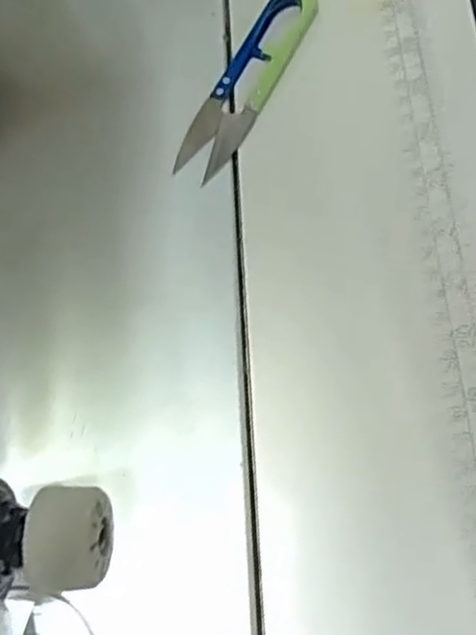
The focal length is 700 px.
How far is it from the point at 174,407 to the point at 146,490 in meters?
0.033

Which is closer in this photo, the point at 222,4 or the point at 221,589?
the point at 221,589

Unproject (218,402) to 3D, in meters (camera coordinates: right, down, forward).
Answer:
(-0.007, 0.034, 0.279)

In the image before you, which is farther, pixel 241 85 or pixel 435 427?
pixel 241 85

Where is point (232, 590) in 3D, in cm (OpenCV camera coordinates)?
(-0.2, 9.7, 25.1)

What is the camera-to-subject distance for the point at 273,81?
334 mm

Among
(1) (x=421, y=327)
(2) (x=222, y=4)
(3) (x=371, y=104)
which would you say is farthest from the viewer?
(2) (x=222, y=4)

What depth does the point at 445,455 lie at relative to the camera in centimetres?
25.7

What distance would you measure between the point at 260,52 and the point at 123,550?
23.3 centimetres

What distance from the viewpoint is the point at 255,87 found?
0.333 meters

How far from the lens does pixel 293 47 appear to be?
341 mm

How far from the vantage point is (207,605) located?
0.819 feet

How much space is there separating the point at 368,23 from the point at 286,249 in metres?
0.134

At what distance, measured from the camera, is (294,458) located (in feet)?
0.863

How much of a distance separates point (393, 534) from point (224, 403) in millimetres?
81

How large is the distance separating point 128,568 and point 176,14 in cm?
26.0

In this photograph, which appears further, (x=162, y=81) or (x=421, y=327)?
(x=162, y=81)

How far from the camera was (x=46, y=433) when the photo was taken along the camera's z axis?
0.278 metres

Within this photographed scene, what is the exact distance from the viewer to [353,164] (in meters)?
0.313

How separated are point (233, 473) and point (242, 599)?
45 millimetres

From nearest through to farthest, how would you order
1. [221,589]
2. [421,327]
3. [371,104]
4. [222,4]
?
[221,589], [421,327], [371,104], [222,4]

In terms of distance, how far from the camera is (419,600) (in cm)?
24.0

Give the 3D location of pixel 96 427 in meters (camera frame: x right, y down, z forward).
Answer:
(-0.054, 0.042, 0.277)
